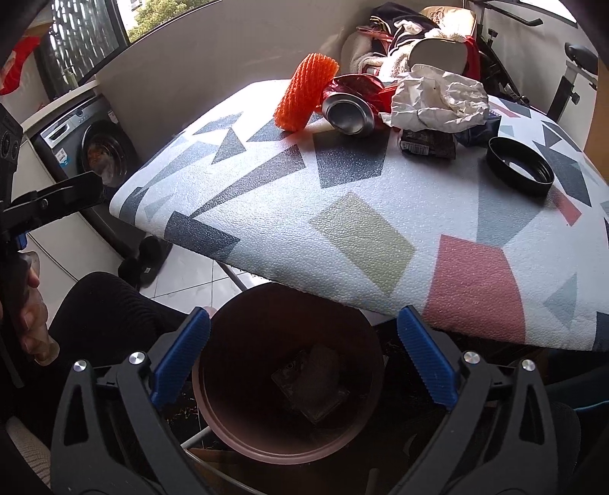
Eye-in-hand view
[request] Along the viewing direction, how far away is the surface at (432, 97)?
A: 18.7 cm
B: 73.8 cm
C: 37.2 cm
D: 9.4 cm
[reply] A: 18.7 cm
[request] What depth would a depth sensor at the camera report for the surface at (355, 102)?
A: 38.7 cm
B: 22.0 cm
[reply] B: 22.0 cm
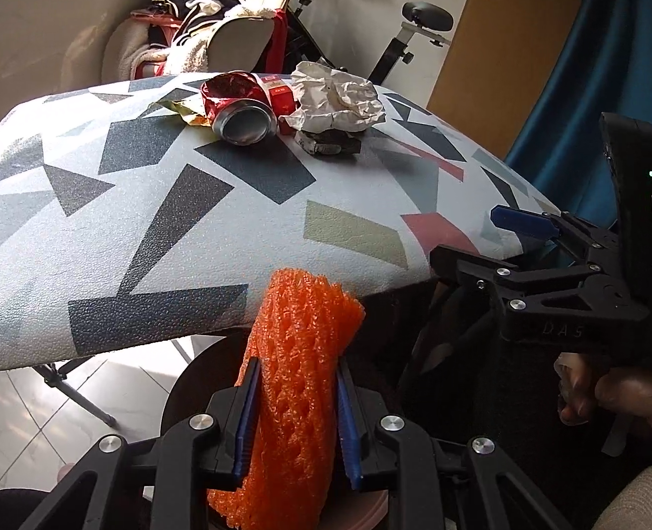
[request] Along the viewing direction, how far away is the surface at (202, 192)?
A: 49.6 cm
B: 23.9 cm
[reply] B: 23.9 cm
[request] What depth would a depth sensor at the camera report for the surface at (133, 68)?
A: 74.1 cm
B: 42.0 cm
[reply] A: 74.1 cm
